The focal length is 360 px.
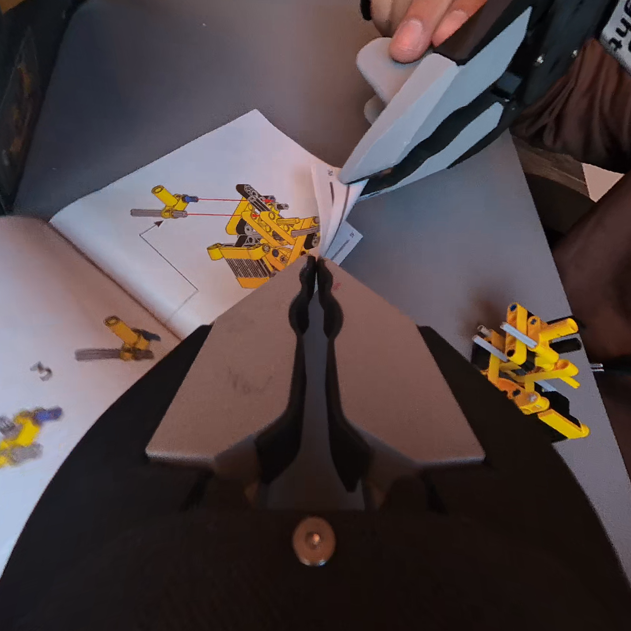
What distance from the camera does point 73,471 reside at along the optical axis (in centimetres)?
6.4

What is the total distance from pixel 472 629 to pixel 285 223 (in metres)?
0.175

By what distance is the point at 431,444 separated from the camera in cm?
6.8

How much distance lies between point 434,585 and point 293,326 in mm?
64

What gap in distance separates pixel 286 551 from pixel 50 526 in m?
0.037

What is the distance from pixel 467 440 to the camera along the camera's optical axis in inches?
2.71

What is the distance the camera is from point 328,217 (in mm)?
160

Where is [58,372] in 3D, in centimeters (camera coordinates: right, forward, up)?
(-8.3, 11.7, -1.8)

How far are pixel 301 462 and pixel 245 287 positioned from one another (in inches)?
3.27

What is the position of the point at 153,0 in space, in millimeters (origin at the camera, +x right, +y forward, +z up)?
(-97, 201, 189)

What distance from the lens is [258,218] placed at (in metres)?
0.185

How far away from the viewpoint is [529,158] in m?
1.846

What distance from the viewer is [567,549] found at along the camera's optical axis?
55 millimetres

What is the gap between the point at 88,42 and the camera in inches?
6.85

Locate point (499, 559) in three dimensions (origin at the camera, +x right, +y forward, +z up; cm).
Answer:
(2.5, 5.0, -3.3)

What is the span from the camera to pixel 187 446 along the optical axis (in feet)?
0.223

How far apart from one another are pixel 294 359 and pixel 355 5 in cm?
36.4

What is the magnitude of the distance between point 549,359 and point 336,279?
0.160m
